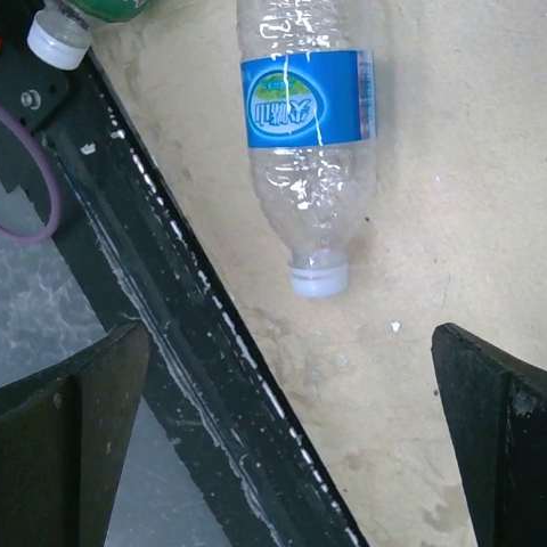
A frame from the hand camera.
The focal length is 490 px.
Operator: How much approach distance remains between the fingertips and the bottle at (307,57)? Measure in m. Format: JSON
Robot: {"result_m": 0.121}
